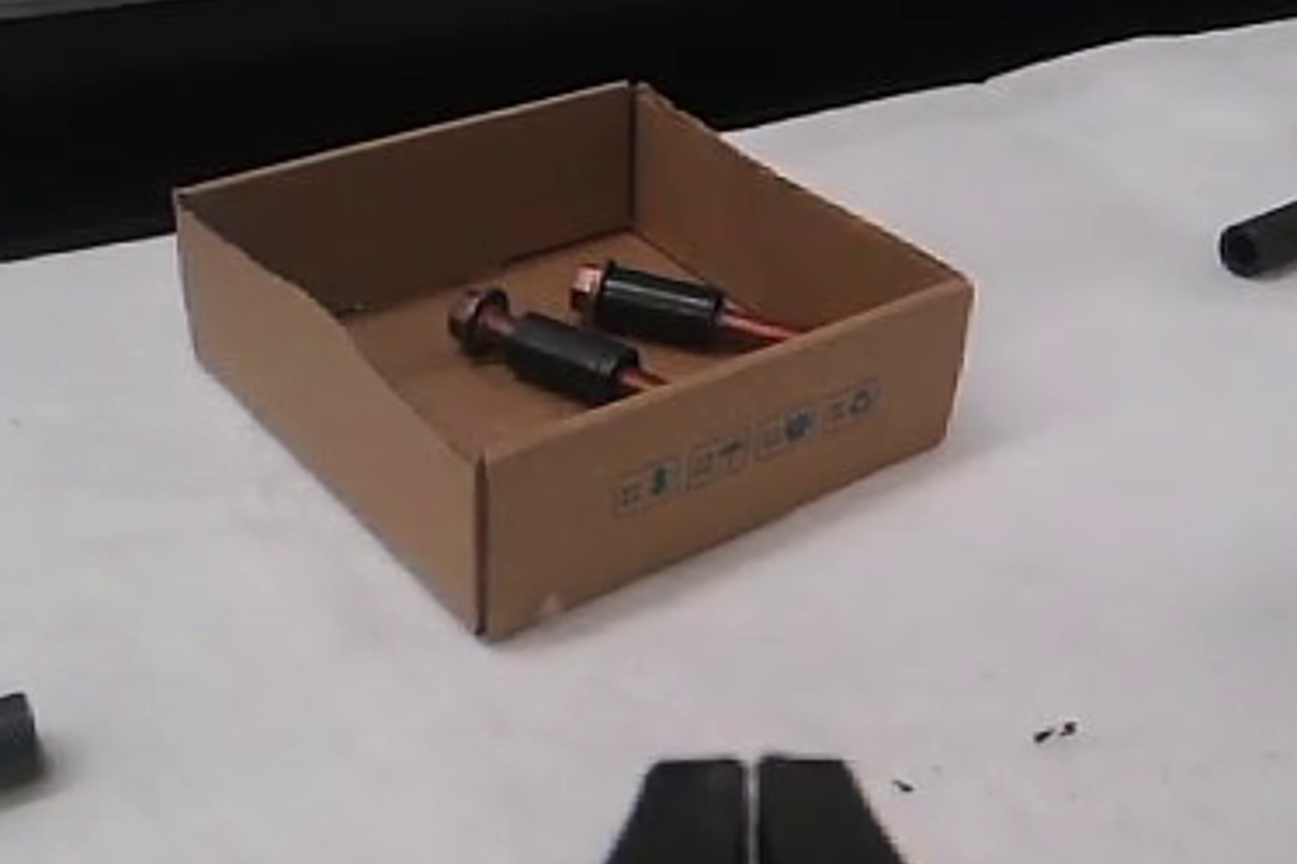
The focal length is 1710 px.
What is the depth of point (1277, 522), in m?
0.439
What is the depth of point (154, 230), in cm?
55.6
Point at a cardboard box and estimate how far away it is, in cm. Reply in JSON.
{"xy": [528, 501], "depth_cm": 37.2}
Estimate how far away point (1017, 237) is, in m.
0.562
